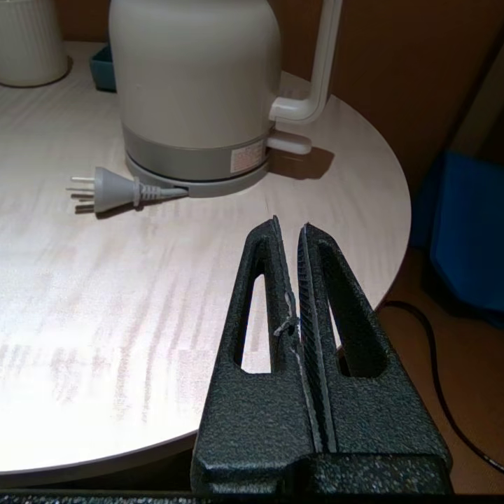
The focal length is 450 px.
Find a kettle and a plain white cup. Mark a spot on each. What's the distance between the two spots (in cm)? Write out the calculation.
Kettle: pixel (197, 47), depth ≈ 30.8 cm
Plain white cup: pixel (13, 29), depth ≈ 48.4 cm
Gap across the image ≈ 24.7 cm
Depth gap = 48.4 - 30.8 = 17.6 cm
Total distance = √(gap across the image² + depth gap²) = √(24.7² + 17.6²) = 30.3 cm
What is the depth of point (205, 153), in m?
0.365
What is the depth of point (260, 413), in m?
0.075
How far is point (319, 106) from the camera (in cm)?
37.3
